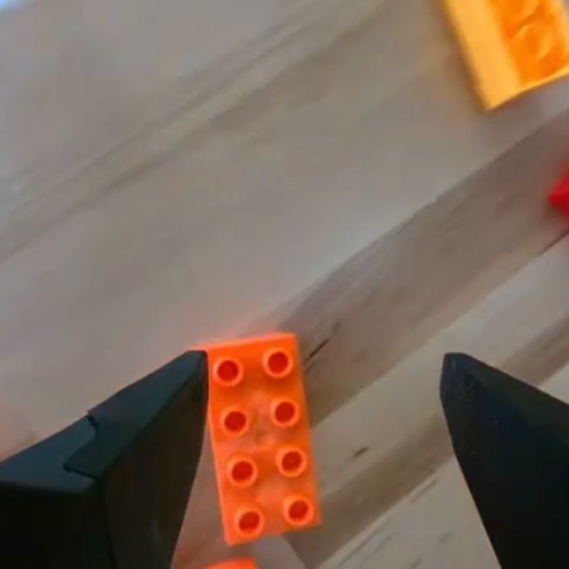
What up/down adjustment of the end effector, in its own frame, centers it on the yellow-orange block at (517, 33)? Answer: 3.1 inches up.
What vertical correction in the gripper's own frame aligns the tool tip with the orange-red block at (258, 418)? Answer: 1.5 inches down.
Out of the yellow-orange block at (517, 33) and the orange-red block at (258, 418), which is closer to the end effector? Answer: The orange-red block.
